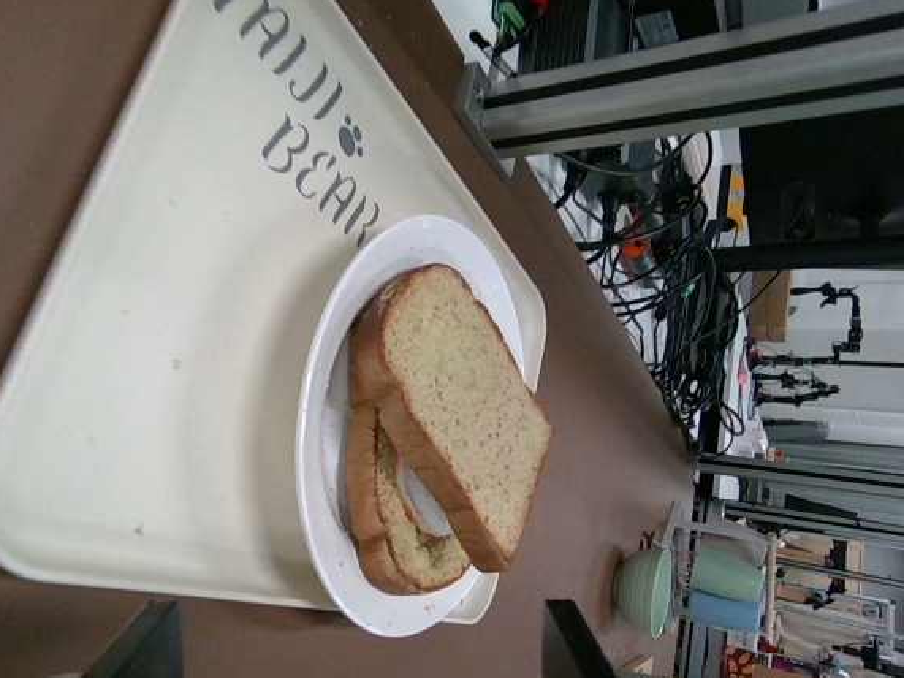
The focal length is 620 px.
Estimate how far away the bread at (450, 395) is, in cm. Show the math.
Physical size ≈ 14.1 cm
Opposite edges: (386, 287), (525, 520)
Apparent size = √((525 - 386)² + (520 - 287)²) = 271 px
Distance = focal length × physical size / apparent size = 620 × 14.1 / 271 = 32.3 cm
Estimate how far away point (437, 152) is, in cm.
36.0
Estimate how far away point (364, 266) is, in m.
0.28
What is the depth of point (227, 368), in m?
0.25
